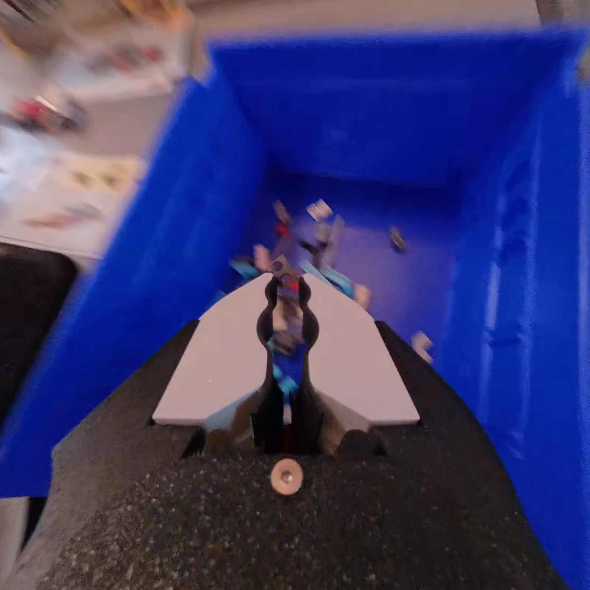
- Quick one: the blue bin at (352, 115) nearer the lens than the surface at (59, 351)?
= No
- is the surface at (19, 544) nearer to camera compared to the surface at (240, 6)
= Yes
- Which is the more distant of the surface at (382, 503) and the surface at (374, 353)?
= surface at (374, 353)
- Which is farther from the spot the photo was taken from, the surface at (347, 314) or the surface at (185, 88)?
= surface at (185, 88)
- Give an estimate of the distance between the surface at (347, 314) and the surface at (240, 6). In cm, please. Number only.
= 47.6
- Give the 3D distance separating the surface at (19, 544) and the blue bin at (352, 115). In cm, please. Number only.
= 39.8
